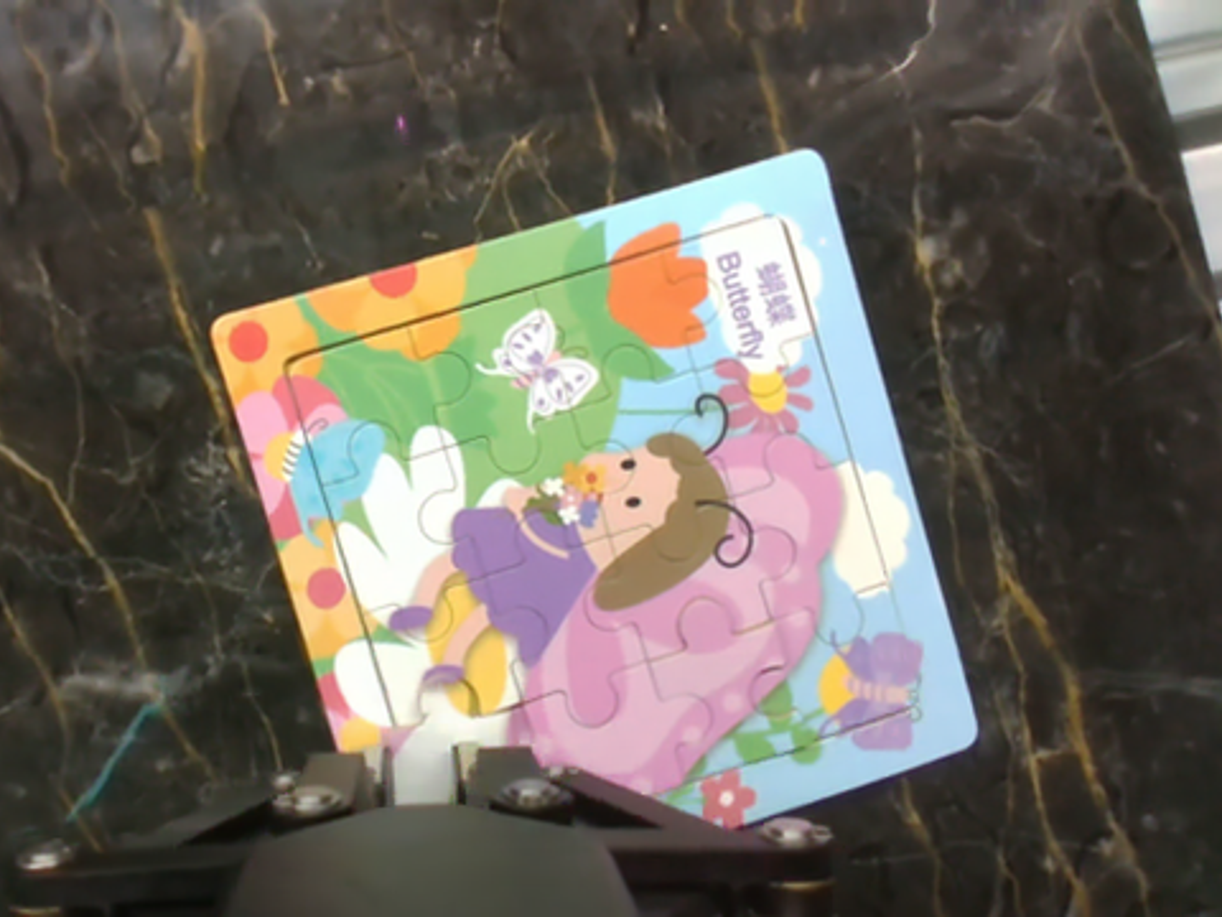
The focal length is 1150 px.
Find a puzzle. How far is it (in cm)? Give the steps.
Pixel: (566, 416)
Endpoints: (301, 621), (901, 450)
Size in pixels = sqrt((901 - 301)**2 + (621 - 450)**2) = 624 px
Real size ~ 14.8 cm
Distance from the camera = focal length * real size / size in pixels = 1150 * 14.8 / 624 = 27.3 cm
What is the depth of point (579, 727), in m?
0.268
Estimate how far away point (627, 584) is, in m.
0.268
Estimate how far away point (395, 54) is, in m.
0.263
